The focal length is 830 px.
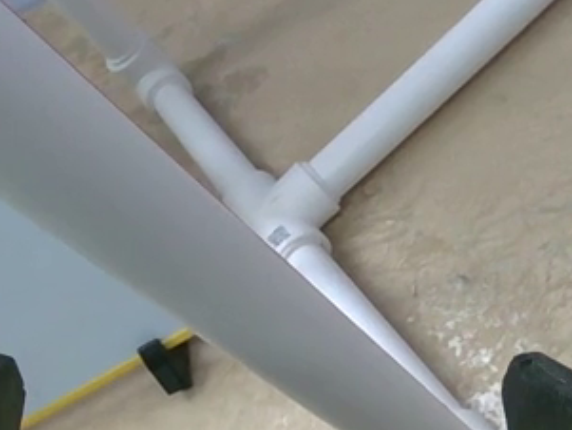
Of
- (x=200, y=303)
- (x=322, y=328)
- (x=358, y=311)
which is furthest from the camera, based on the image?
(x=358, y=311)

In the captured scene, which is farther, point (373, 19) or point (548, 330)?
point (373, 19)

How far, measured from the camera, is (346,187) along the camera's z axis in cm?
43.7

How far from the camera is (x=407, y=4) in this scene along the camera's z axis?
50.0cm

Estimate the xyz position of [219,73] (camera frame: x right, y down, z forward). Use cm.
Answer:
(-4.6, -9.5, 57.0)

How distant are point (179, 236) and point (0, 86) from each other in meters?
0.04

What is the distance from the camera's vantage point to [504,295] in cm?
36.7

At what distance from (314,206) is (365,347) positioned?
218mm

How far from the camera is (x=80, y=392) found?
45.4 centimetres

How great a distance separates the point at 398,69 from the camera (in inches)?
18.72

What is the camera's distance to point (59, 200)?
138mm

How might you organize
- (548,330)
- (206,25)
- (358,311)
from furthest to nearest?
(206,25)
(358,311)
(548,330)

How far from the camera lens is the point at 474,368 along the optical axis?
1.168 ft

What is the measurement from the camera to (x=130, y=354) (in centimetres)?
43.7

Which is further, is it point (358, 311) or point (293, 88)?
point (293, 88)

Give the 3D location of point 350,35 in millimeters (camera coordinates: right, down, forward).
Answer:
(39, -108, 514)

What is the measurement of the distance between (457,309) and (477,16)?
15.2cm

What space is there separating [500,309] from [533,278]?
0.02 meters

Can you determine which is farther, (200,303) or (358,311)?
(358,311)

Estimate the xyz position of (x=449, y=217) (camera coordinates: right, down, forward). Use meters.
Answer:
(0.079, 0.002, 0.404)

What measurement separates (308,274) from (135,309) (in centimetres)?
9.3

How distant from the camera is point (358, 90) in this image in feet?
1.59

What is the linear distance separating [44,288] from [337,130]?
184 mm
